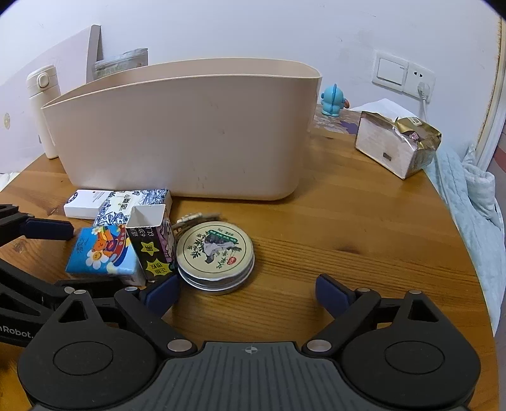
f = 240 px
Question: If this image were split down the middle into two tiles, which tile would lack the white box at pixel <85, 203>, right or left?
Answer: Right.

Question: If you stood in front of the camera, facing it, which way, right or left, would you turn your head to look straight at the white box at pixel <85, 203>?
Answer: Right.

